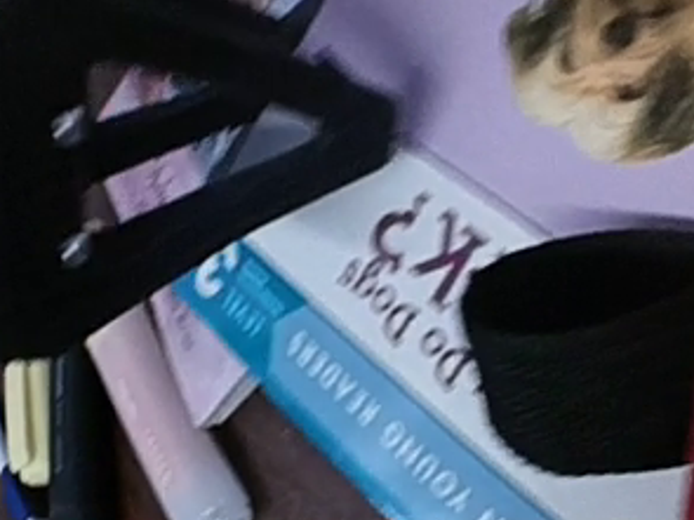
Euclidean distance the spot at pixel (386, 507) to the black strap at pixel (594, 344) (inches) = 2.6
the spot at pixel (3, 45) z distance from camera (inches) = 4.3
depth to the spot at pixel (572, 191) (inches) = 5.6
